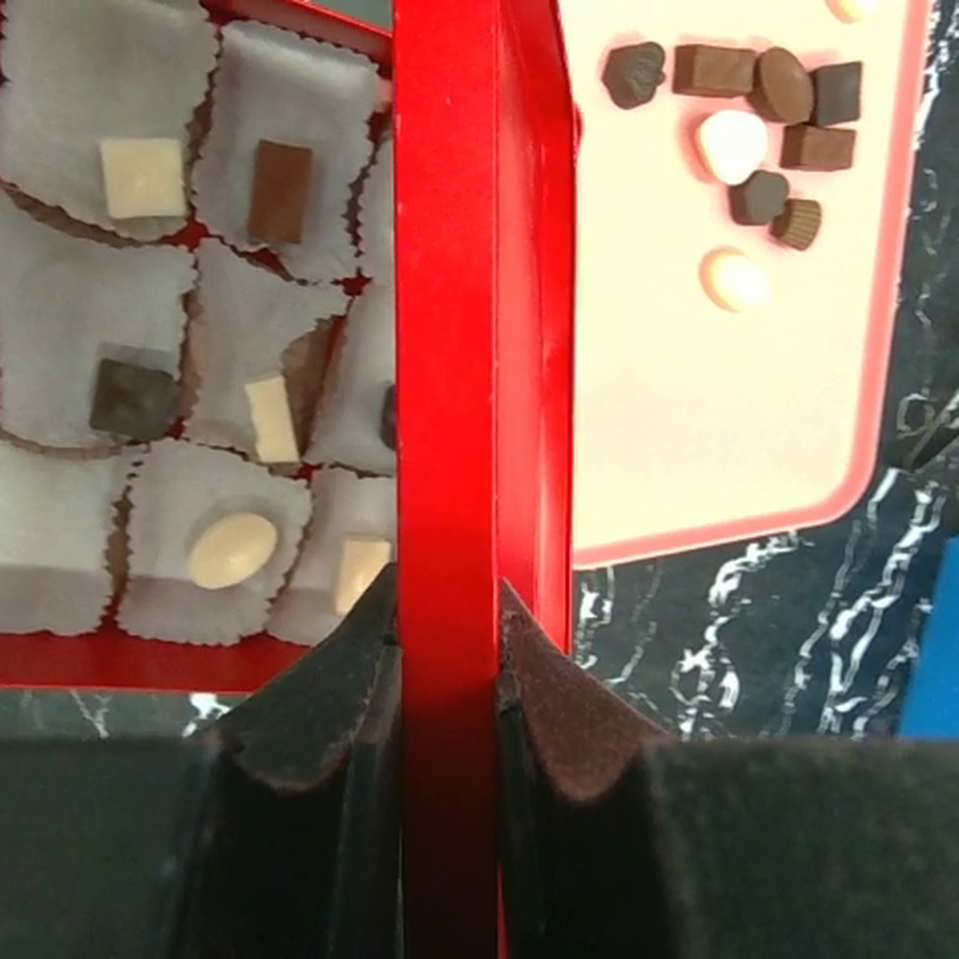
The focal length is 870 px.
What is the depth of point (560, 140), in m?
0.275
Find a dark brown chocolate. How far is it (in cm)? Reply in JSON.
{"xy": [280, 158], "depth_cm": 32.5}
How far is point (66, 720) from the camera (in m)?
0.376
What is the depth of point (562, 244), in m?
0.293
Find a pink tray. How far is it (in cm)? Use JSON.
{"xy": [728, 404], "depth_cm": 45.9}
